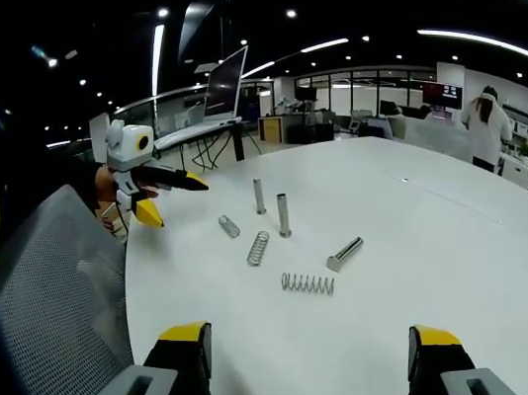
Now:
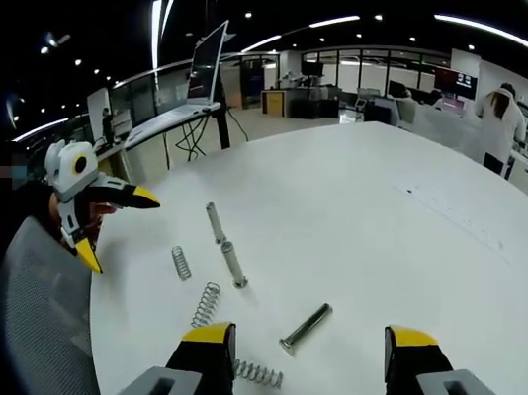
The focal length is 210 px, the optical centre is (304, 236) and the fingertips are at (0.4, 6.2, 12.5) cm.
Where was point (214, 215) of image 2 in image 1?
[259, 188]
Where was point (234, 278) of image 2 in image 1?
[281, 229]
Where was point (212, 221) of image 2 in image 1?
[256, 194]
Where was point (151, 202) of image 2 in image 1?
[201, 185]
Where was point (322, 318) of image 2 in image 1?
[357, 245]
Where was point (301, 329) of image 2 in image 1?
[342, 251]
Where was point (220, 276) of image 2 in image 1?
[267, 231]
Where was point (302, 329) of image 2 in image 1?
[345, 250]
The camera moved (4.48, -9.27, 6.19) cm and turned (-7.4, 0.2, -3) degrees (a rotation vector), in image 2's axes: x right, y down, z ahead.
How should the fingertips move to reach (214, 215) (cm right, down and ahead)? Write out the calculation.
Match in image 1: (259, 188)
Lens distortion: small
Corrected for the turn = (259, 188) rotated by (7.4, -0.2, 3) degrees = (260, 156)
Disparity in y = 156 - 215 = -59 px
Pixels from centre = 156 - 236 = -80 px
Depth = (focal length * move down - pixels from centre * move ahead) / disparity = (210 * (-9.27) - (-80) * 6.19) / (-59) = (-1946.7 - (-495.2)) / (-59) = -1451.5 / (-59) = 24.6 cm
Right of the camera ~ -11.5 cm
Down from the camera ~ -2.7 cm
From the fingertips = (right, down, depth) - fingertips = (-11.5, -2.7, 24.6) - (0.4, 6.2, 12.5) = (-11.9, -8.9, 12.1) cm
Between the fingers? no
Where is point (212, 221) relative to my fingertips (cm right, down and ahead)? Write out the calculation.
Match in image 1: (256, 194)
Lens distortion: small
Corrected for the turn = (256, 194) rotated by (7.4, -0.2, 3) degrees = (257, 162)
Disparity in y = 162 - 221 = -59 px
Pixels from centre = 162 - 236 = -74 px
Depth = (focal length * move down - pixels from centre * move ahead) / disparity = (210 * (-9.27) - (-74) * 6.19) / (-59) = (-1946.7 - (-458.06)) / (-59) = -1488.64 / (-59) = 25.2 cm
Right of the camera ~ -12.1 cm
Down from the camera ~ -2.0 cm
From the fingertips = (right, down, depth) - fingertips = (-12.1, -2.0, 25.2) - (0.4, 6.2, 12.5) = (-12.5, -8.2, 12.7) cm
Between the fingers? no
